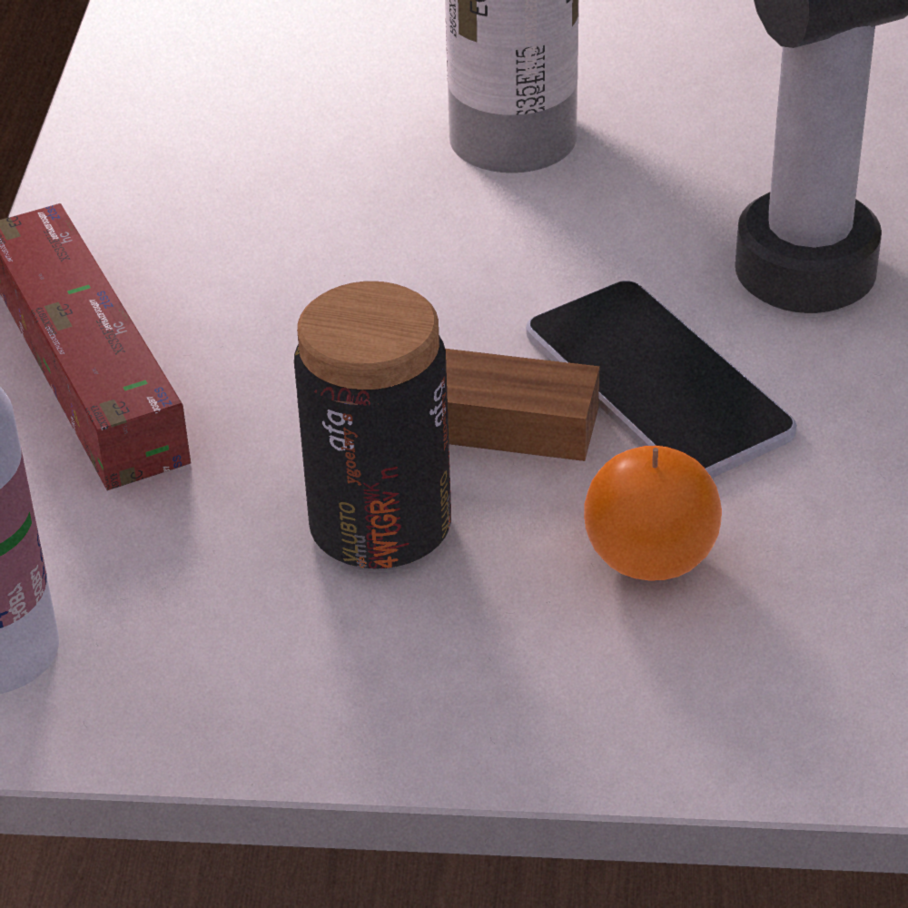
1. What distance is the block located at column 521, row 404 from the camera at? Answer in a sentence.
Seen from the camera, the block located at column 521, row 404 lies at a depth of 1.117 metres.
2. What distance is the phone located at column 663, row 378 from the camera at? Answer in a sentence.
Seen from the camera, the phone located at column 663, row 378 lies at a depth of 1.160 metres.
3. What distance is the jar located at column 373, row 424 from the camera at? Answer in a sentence.
Seen from the camera, the jar located at column 373, row 424 lies at a depth of 1.005 metres.
4. What distance is the box located at column 90, row 350 from the camera at? Answer in a sentence.
Seen from the camera, the box located at column 90, row 350 lies at a depth of 1.138 metres.
5. What distance is the spot at pixel column 481, row 37 from the camera at? Answer in a sentence.
Seen from the camera, the spot at pixel column 481, row 37 lies at a depth of 1.260 metres.
6. What distance is the spot at pixel column 297, row 670 from the camera at? Answer in a sentence.
Seen from the camera, the spot at pixel column 297, row 670 lies at a depth of 1.025 metres.
7. Out of the spot at pixel column 624, row 333 and the spot at pixel column 4, row 539, which is closer in? Answer in a sentence.
When the spot at pixel column 624, row 333 and the spot at pixel column 4, row 539 are compared by distance to the camera, the closer is the spot at pixel column 4, row 539.
